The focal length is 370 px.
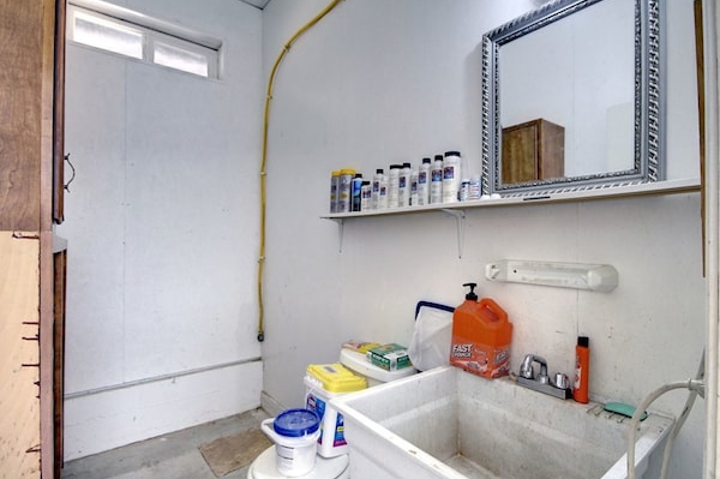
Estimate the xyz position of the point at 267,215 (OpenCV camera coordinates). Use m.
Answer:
(-0.71, -0.18, 2.83)

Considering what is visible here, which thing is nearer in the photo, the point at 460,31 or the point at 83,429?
the point at 460,31

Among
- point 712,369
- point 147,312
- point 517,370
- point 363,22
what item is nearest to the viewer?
point 712,369

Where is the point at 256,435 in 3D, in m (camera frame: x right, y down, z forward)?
(-0.68, 1.27, 2.42)

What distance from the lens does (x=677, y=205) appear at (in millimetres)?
942

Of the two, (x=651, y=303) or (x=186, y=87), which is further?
(x=186, y=87)

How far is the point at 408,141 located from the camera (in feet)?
5.52

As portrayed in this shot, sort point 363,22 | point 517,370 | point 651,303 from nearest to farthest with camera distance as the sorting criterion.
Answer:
point 651,303
point 517,370
point 363,22

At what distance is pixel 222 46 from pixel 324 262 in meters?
1.83

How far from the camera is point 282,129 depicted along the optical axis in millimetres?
2625

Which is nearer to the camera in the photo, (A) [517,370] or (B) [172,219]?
(A) [517,370]

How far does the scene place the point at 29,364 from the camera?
84 centimetres

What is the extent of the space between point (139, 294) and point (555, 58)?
257 centimetres

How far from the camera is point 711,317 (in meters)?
0.43

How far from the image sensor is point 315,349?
2.24 meters

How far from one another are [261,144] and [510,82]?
2.03m

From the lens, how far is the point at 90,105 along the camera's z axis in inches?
89.2

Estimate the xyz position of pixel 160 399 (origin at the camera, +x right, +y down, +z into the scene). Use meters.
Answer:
(-1.31, 1.05, 2.45)

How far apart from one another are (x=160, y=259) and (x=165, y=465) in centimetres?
123

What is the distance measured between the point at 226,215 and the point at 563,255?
227cm

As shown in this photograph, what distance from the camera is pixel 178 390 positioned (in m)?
2.51

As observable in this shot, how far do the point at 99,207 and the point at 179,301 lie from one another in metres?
0.77

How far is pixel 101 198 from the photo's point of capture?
7.55 feet
